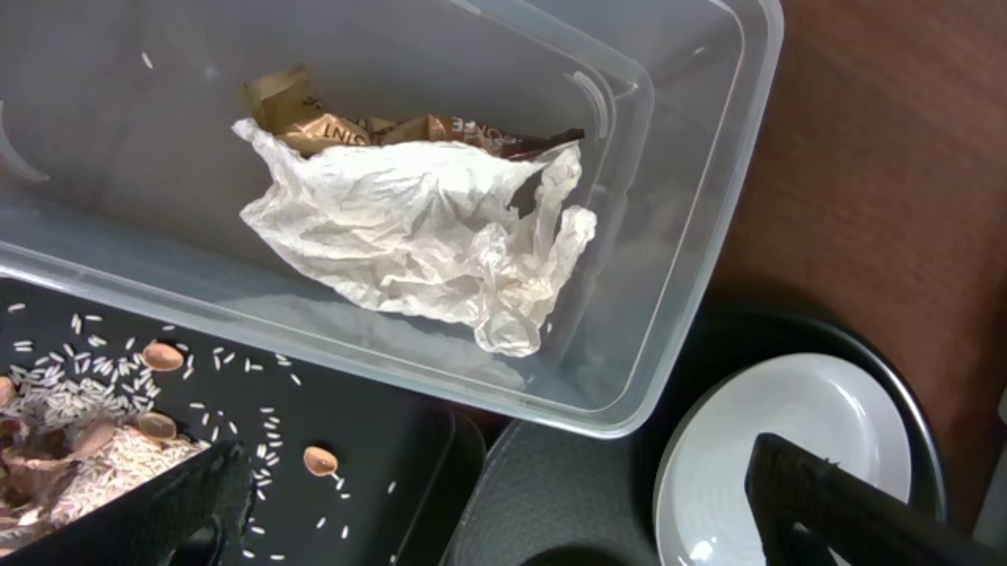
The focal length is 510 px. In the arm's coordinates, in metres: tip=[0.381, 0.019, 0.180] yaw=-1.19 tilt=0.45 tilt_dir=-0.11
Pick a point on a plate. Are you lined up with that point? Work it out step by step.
Plate: pixel (806, 398)
Where the gripper would land: (429, 328)
Error right in the image ≈ 0.249 m
Error up in the image ≈ -0.056 m
Image right, in the arm's axes = (cos(yaw), sin(yaw)) = (cos(-1.19), sin(-1.19)) = (0.372, -0.928)
Image up, in the arm's axes = (-sin(yaw), cos(yaw)) = (0.928, 0.372)
Move = error right × image right + error up × image up = 0.249 × (0.372, -0.928) + (-0.056) × (0.928, 0.372) = (0.041, -0.252) m
New position = tip + move = (0.381, 0.019) + (0.041, -0.252) = (0.422, -0.233) m
Distance to move = √(0.041² + (-0.252)²) = 0.255 m
Lined up (within 0.02 m)? 0.255 ≥ 0.02, so no
